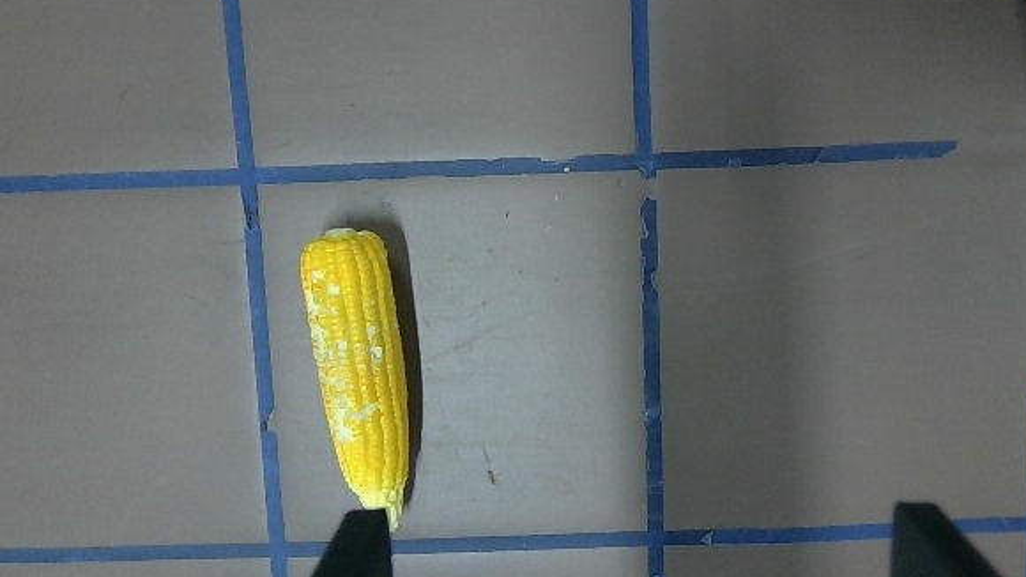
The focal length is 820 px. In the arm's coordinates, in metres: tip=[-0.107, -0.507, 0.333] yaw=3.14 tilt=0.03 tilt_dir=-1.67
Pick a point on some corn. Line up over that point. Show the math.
Corn: at (347, 285)
Spot straight below the gripper: (594, 281)
Gap right in the image ≈ -0.138 m
Gap up in the image ≈ 0.007 m
Image right, in the arm's axes = (cos(yaw), sin(yaw)) = (cos(3.14), sin(3.14)) = (-1.000, 0.002)
Image up, in the arm's axes = (-sin(yaw), cos(yaw)) = (-0.002, -1.000)
Move = gap right × image right + gap up × image up = -0.138 × (-1.000, 0.002) + 0.007 × (-0.002, -1.000) = (0.138, -0.007) m
Goal = tip + move = (-0.107, -0.507) + (0.138, -0.007) = (0.031, -0.514) m
Length of the move = √(0.138² + (-0.007)²) = 0.138 m
Lined up before moving (within 0.02 m)? 0.138 ≥ 0.02, so no
